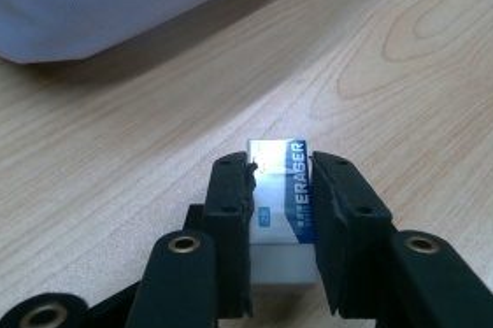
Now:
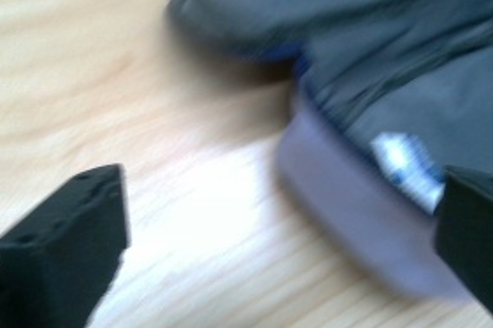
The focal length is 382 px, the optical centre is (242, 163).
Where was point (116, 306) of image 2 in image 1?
out of view
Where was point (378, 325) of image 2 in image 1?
[45, 126]
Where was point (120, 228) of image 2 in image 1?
on the gripper
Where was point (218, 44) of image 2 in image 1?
out of view
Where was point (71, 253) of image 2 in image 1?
on the gripper
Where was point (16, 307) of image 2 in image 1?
on the gripper
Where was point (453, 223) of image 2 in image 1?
on the gripper
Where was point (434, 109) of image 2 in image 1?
out of view
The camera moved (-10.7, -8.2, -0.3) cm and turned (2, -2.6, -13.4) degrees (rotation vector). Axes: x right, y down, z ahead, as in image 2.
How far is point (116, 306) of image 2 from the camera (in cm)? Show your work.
Match in image 1: out of view, so can't triangulate
Depth ≈ 13.1 cm
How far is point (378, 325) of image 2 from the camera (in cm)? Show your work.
Match in image 1: (45, 126)
Lens distortion: small
Corrected for the turn = (45, 126) rotated by (-2, 2.6, 13.4) degrees = (79, 98)
Shift in x = 79 - 378 = -299 px
Pixels from centre = 79 - 242 = -163 px
Depth = (focal length * move right - pixels from centre * move ahead) / shift = (382 * (-10.7) - (-163) * (-0.3)) / (-299) = (-4087.4 - 48.9) / (-299) = -4136.3 / (-299) = 13.8 cm
